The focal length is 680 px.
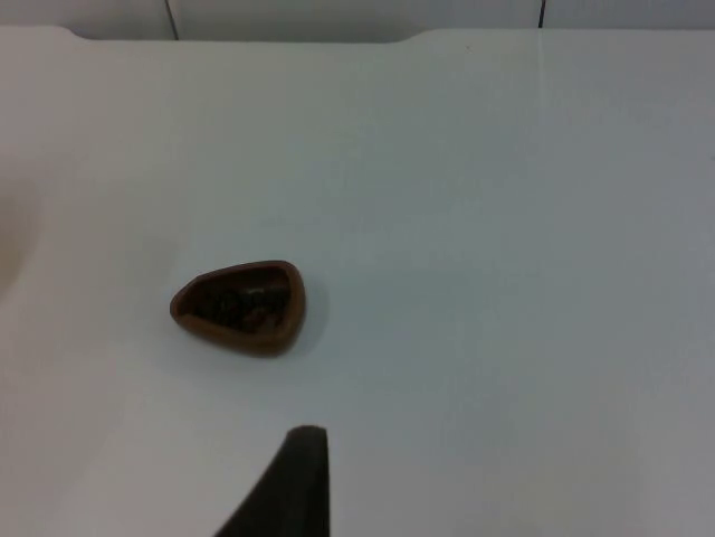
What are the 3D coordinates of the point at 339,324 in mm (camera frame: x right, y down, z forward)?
(-12, 27, 490)

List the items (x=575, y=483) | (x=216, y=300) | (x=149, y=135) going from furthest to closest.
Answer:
(x=149, y=135) → (x=216, y=300) → (x=575, y=483)

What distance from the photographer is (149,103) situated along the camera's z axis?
2.225ft

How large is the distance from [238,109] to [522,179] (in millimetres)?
282

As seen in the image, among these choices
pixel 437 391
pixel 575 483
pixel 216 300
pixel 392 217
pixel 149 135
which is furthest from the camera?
pixel 149 135

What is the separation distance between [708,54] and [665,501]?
0.491 metres

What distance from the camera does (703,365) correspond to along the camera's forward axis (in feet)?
1.489

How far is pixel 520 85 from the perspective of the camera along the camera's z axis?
66.6 centimetres

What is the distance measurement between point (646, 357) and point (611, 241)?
10.8 cm

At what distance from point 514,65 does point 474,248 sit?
259 millimetres

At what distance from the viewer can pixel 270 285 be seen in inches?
19.81

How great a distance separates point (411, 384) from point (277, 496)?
36.7cm

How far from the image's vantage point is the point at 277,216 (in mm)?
566

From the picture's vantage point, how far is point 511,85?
0.667 meters

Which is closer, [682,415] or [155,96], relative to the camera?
[682,415]

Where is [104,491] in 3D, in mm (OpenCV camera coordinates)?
(-153, 124, 417)

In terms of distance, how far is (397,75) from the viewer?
689mm

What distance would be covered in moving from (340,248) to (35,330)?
0.763 feet

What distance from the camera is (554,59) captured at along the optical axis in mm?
692

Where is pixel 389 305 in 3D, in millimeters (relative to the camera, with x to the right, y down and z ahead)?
(24, 13, 498)

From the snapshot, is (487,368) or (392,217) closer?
(487,368)

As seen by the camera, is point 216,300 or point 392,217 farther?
point 392,217

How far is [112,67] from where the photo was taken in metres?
0.723
